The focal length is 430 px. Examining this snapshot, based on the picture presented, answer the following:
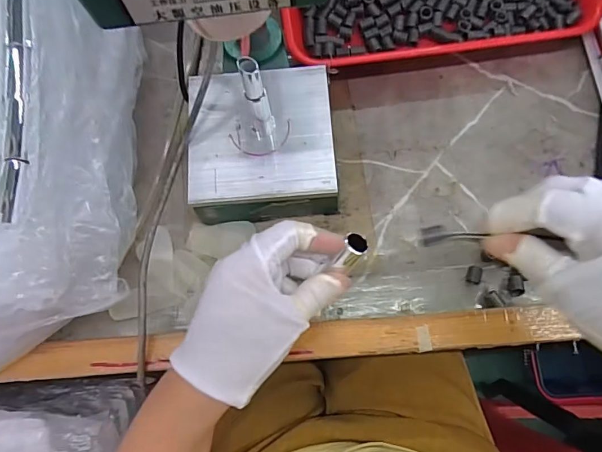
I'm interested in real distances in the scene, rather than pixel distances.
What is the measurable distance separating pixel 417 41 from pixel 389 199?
16.4cm

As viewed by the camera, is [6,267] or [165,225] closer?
[6,267]

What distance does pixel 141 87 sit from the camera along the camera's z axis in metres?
0.430

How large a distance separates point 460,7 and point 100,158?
1.184ft

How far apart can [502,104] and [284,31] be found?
21.9 centimetres

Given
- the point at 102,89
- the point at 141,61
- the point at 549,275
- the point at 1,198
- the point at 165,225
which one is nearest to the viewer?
the point at 549,275

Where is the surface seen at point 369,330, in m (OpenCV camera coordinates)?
(0.055, 0.084, 0.340)

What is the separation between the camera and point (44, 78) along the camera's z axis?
1.050 ft

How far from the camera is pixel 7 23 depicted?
0.345 metres

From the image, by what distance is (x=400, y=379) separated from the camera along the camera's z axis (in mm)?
412

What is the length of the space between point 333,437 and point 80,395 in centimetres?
28.9

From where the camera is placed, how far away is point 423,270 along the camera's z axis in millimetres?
370

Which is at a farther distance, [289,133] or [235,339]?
[289,133]

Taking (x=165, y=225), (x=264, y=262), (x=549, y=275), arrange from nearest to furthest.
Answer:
(x=549, y=275), (x=264, y=262), (x=165, y=225)

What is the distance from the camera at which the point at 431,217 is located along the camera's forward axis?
0.386 meters

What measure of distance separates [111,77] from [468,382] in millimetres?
434

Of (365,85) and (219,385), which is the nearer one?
(219,385)

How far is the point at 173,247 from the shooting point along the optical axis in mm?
378

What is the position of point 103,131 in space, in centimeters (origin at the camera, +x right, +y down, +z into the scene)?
(-14.6, -6.9, 32.4)

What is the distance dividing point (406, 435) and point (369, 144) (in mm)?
270

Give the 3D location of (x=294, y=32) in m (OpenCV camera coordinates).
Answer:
(-0.006, -0.181, 0.412)

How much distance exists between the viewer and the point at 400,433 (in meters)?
0.386

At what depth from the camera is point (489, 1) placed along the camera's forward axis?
426 mm
